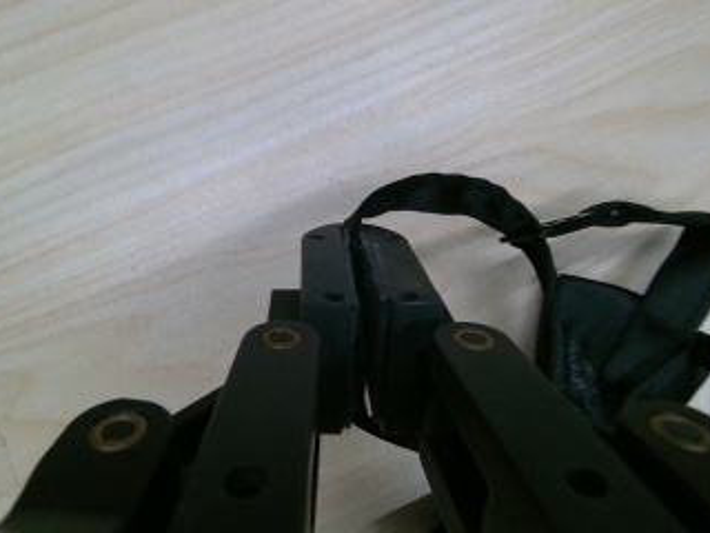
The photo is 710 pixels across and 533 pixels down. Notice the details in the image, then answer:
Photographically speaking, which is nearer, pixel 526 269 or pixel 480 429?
pixel 480 429

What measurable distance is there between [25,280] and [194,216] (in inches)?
2.14

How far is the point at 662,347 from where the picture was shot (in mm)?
126

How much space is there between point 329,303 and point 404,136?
0.081m

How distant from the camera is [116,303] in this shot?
0.137 m

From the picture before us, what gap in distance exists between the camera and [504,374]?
7.0 centimetres

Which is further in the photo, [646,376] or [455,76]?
[455,76]

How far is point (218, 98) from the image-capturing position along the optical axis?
146mm

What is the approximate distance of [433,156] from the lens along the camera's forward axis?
148mm

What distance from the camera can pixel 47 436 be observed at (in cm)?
13.1

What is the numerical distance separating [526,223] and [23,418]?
0.517 ft

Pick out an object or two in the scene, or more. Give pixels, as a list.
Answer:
- black bow tie (613, 334)

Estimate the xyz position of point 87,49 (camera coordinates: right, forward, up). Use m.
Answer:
(-0.085, 0.145, 0.069)

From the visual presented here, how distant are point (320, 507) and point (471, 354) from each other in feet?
0.281

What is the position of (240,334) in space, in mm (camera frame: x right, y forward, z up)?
(-34, 139, -20)

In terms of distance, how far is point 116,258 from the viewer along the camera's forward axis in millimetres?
139

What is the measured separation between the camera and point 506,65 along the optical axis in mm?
153
